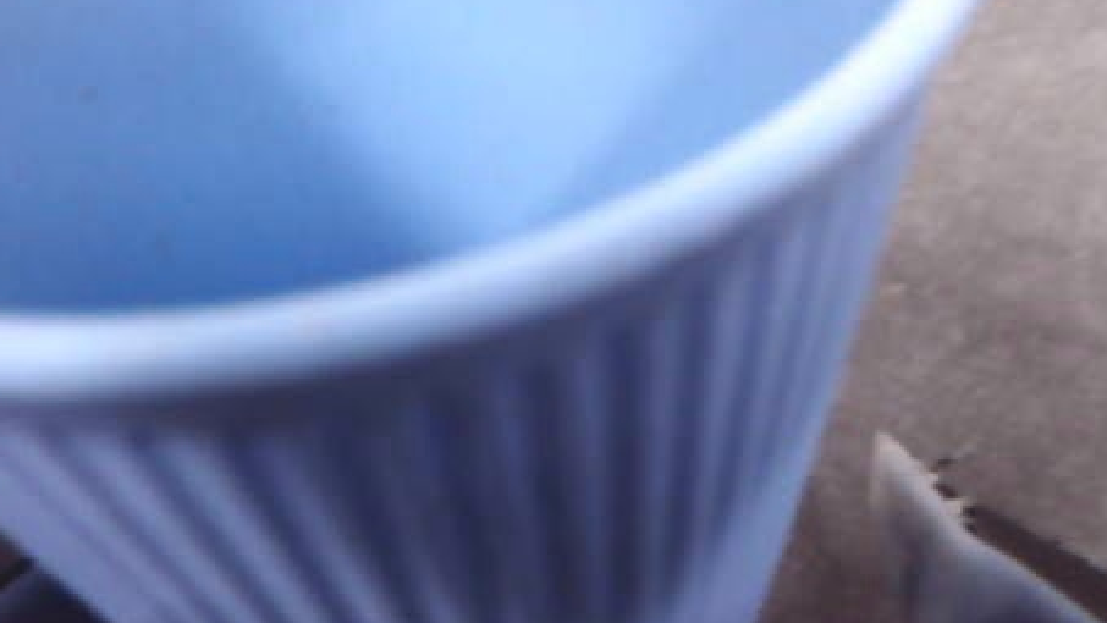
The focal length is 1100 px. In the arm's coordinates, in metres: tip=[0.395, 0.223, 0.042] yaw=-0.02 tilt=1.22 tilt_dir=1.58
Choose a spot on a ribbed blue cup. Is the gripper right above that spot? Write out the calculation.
Ribbed blue cup: pixel (321, 135)
Going straight down, the gripper lands at: (539, 596)
Offset right in the image ≈ -0.020 m
Offset up in the image ≈ 0.020 m
Image right, in the arm's axes = (cos(yaw), sin(yaw)) = (cos(-0.02), sin(-0.02)) = (1.000, -0.020)
Image up, in the arm's axes = (-sin(yaw), cos(yaw)) = (0.020, 1.000)
Move = offset right × image right + offset up × image up = -0.020 × (1.000, -0.020) + 0.020 × (0.020, 1.000) = (-0.020, 0.020) m
New position = tip + move = (0.395, 0.223) + (-0.020, 0.020) = (0.375, 0.243) m
Length of the move = √((-0.020)² + 0.020²) = 0.028 m
Lined up (within 0.02 m)? 0.028 ≥ 0.02, so no
